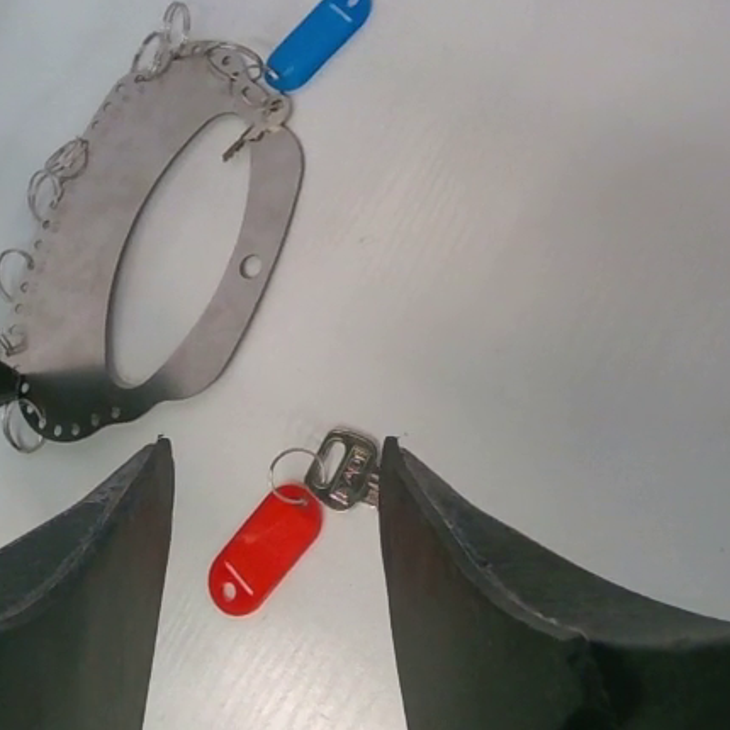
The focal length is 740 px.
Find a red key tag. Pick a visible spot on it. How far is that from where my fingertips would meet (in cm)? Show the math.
Where the fingertips would meet: pixel (273, 464), depth ≈ 14.9 cm
Red key tag: pixel (277, 533), depth ≈ 23.5 cm
Ahead = object depth − fingertip depth = 23.5 − 14.9 = 8.6 cm
Right of the fingertips ≈ 0.0 cm
Down from the fingertips ≈ 3.2 cm
Distance = √(ahead² + right² + down²) = √(8.6² + 0.0² + 3.2²) = 9.2 cm
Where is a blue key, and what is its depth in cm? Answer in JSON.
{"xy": [336, 16], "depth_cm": 26.9}
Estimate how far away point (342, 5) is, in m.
0.269
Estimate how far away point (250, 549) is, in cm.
23.8
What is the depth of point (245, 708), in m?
0.230
